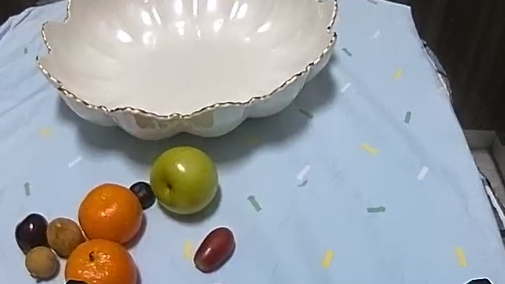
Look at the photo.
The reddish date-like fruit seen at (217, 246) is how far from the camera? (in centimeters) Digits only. 28.2
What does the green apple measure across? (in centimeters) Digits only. 4.9
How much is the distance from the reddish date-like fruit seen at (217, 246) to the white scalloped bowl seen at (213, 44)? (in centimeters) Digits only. 25.8
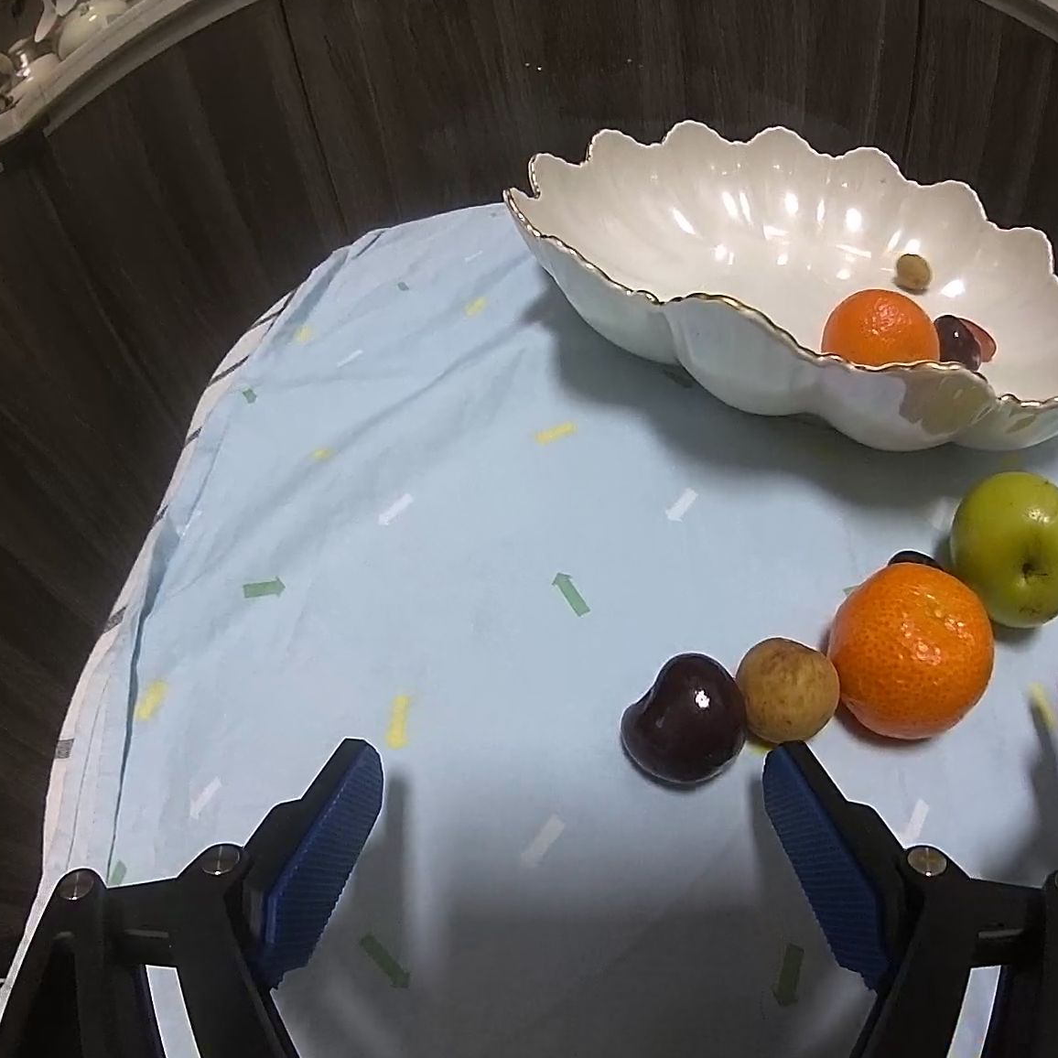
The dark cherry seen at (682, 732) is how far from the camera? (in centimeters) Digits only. 11.8
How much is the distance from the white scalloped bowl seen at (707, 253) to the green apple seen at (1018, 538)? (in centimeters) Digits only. 23.3
